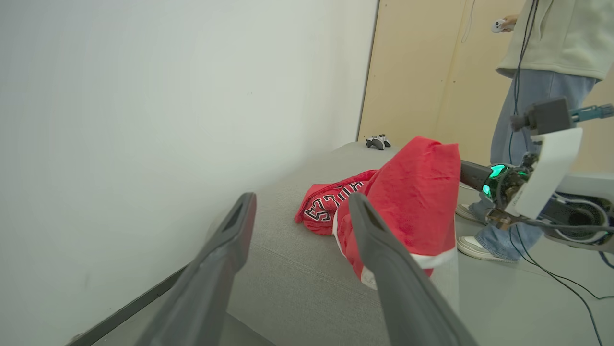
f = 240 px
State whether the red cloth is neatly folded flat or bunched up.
The red cloth is bunched up.

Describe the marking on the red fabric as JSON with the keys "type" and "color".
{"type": "lettering", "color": "white"}

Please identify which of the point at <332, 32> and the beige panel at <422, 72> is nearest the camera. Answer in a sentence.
Measured from the camera, the closer of the point at <332, 32> and the beige panel at <422, 72> is the point at <332, 32>.

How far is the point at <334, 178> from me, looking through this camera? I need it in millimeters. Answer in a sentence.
The depth at the point at <334, 178> is 810 millimetres.

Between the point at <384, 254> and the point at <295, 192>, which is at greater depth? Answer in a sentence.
Between the point at <295, 192> and the point at <384, 254>, the one that lies farther from the camera is the point at <295, 192>.

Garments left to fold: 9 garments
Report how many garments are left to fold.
There are 9 garments left to fold.

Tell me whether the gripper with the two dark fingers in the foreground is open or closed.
The gripper is open.

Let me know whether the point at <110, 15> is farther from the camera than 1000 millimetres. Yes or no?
no

